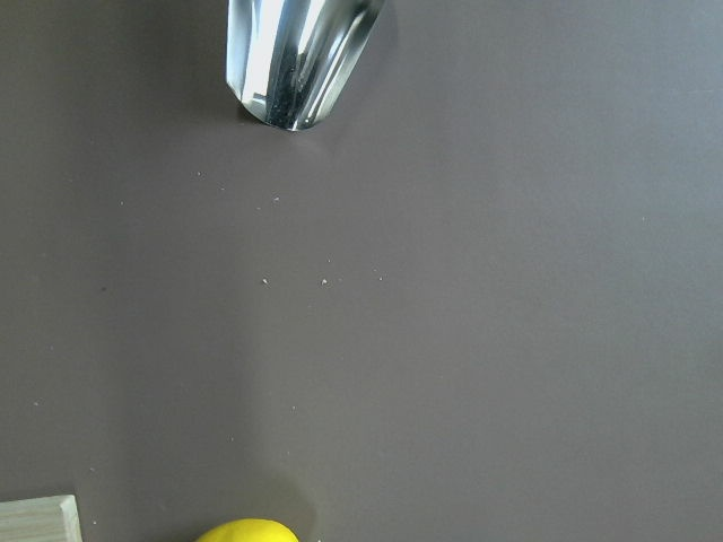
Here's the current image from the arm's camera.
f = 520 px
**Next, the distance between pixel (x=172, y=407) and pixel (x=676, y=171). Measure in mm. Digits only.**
383

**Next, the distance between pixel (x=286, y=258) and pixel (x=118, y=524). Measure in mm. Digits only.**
216

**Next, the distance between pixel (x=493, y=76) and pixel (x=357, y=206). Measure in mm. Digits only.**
128

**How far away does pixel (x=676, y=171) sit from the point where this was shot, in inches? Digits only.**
14.3

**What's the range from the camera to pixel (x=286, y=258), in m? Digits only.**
0.354

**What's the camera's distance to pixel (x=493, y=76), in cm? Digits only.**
35.6

